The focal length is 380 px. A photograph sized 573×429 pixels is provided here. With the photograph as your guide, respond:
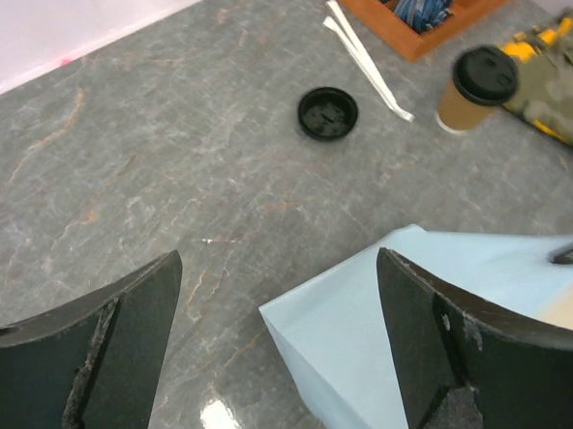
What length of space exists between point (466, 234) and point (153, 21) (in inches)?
23.71

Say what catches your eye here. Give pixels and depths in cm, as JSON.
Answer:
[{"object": "loose lid", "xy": [326, 111], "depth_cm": 57.1}, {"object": "coffee", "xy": [477, 86], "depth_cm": 47.8}]

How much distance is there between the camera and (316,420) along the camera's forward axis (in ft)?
1.37

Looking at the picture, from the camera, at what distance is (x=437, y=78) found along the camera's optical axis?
61.5cm

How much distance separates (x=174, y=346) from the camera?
17.39 inches

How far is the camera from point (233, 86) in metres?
0.59

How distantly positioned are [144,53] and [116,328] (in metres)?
0.62

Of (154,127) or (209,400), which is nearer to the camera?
(209,400)

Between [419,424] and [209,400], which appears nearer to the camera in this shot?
[419,424]

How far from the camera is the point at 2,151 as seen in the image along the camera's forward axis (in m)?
0.53

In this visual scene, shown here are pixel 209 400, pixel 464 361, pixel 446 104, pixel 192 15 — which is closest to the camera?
pixel 464 361

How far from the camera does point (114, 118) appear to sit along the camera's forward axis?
0.56 metres

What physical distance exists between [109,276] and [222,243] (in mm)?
144

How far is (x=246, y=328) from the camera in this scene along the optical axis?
17.84 inches

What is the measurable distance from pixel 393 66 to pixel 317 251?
0.35m

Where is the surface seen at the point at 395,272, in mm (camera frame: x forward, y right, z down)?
(128, 37, 20)

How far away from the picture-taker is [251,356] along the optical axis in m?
0.44

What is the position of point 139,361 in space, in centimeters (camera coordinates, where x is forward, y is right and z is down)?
(10.5, -4.1, 4.1)
